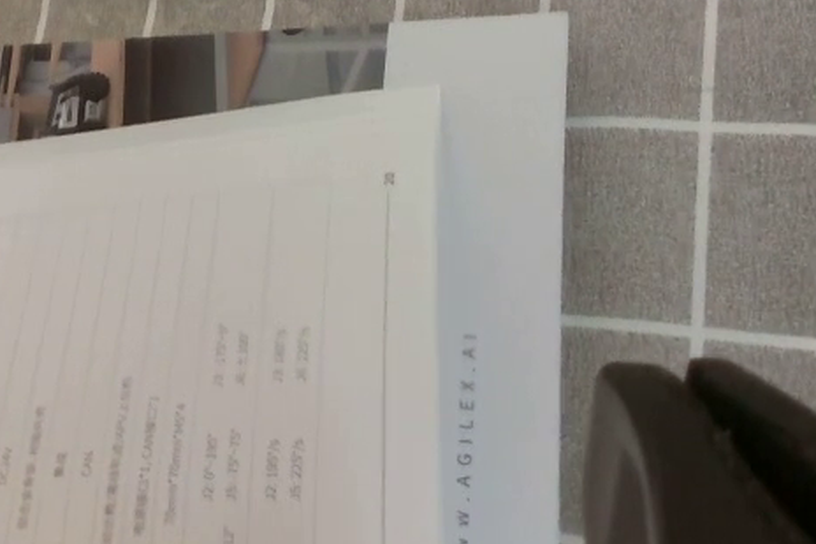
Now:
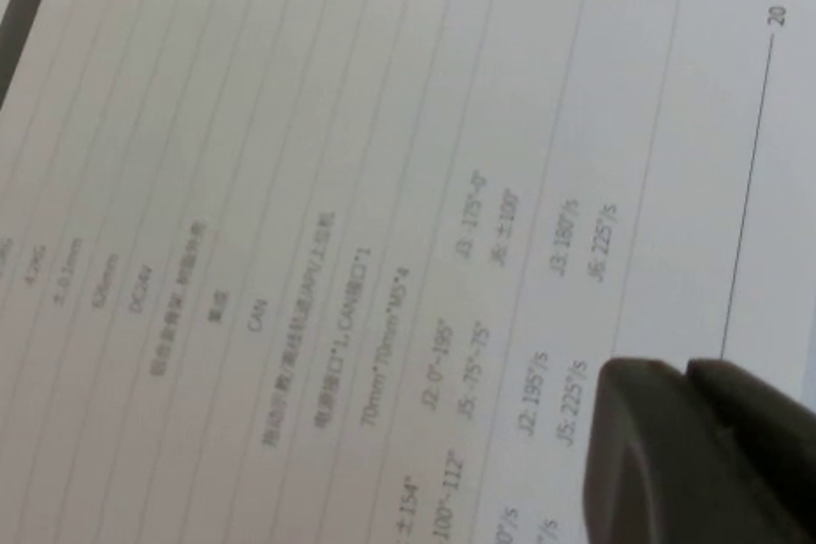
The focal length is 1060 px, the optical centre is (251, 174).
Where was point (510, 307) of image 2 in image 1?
[251, 413]
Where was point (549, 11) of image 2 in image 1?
[253, 204]
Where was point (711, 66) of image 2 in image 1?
[356, 219]
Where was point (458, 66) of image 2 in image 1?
[200, 254]
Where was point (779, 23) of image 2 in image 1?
[391, 183]
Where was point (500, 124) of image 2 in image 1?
[231, 288]
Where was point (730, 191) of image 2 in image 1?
[377, 300]
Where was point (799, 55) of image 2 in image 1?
[408, 200]
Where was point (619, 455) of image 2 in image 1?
on the gripper
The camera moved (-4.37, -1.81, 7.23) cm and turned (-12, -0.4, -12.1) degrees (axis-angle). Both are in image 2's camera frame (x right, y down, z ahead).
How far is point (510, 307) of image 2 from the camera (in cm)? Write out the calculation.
Same point in image 1: (251, 413)
Lens distortion: small
With the camera's turn undone = (251, 413) rotated by (12, 0.4, 12.1) degrees = (232, 184)
Parallax in x = 232 - 510 = -278 px
Pixels from centre = 232 - 251 = -19 px
Depth = (focal length · move right - pixels from centre · move ahead) / parallax = (1060 · (-4.37) - (-19) · 7.23) / (-278) = (-4632.2 - (-137.37)) / (-278) = -4494.83 / (-278) = 16.2 cm
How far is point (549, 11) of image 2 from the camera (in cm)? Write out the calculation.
Same point in image 1: (253, 204)
Lens distortion: small
With the camera's turn undone = (253, 204) rotated by (12, 0.4, 12.1) degrees = (278, -18)
Parallax in x = 278 - 549 = -271 px
Pixels from centre = 278 - 251 = 27 px
Depth = (focal length · move right - pixels from centre · move ahead) / parallax = (1060 · (-4.37) - 27 · 7.23) / (-271) = (-4632.2 - 195.21) / (-271) = -4827.41 / (-271) = 17.8 cm
